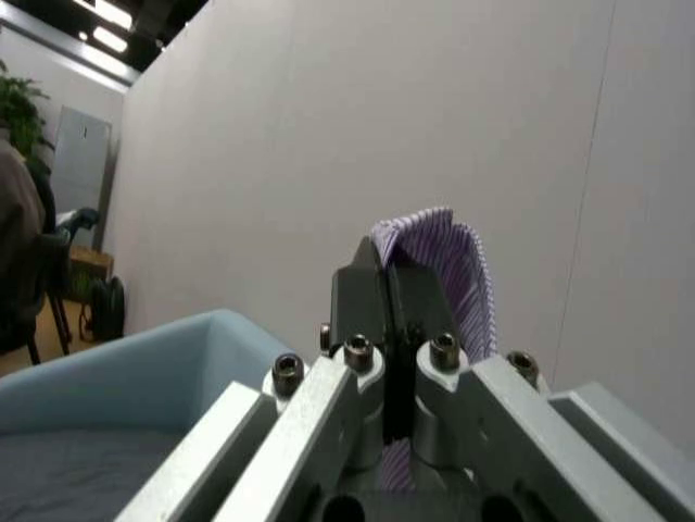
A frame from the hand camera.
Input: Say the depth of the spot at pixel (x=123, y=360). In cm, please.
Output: 117.7 cm
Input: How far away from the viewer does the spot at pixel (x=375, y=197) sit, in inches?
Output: 37.9 in
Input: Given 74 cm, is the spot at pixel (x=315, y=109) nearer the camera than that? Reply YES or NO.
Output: NO
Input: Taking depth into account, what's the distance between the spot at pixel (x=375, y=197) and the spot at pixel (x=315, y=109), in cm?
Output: 41.8 cm
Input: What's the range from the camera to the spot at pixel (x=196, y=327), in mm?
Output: 1361 mm
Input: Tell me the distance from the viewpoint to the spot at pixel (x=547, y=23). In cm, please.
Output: 68.0 cm
